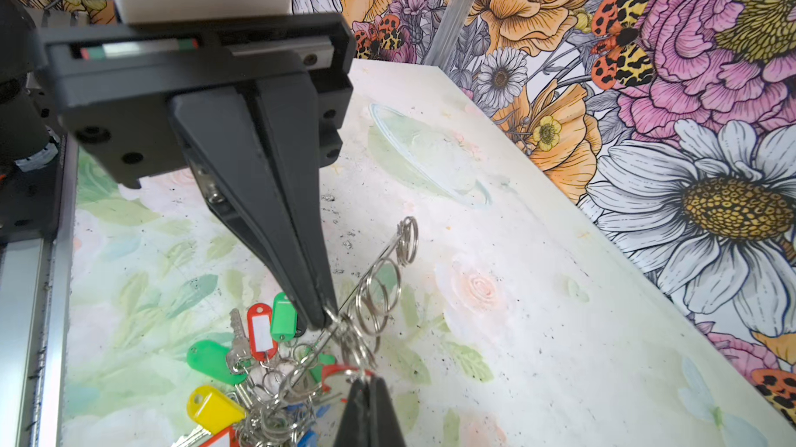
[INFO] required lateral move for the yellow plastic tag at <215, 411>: left
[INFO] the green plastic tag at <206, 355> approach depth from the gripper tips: 10.6 cm
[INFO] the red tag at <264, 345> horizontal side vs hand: left
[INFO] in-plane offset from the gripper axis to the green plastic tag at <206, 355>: left by 12.6 cm and down by 10.2 cm
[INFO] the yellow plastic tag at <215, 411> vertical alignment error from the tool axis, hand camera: down by 11.5 cm
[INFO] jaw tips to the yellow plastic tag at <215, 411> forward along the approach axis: 7.1 cm
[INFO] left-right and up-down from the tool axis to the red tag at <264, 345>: left by 8.6 cm and down by 11.0 cm
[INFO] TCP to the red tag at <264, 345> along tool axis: 12.1 cm
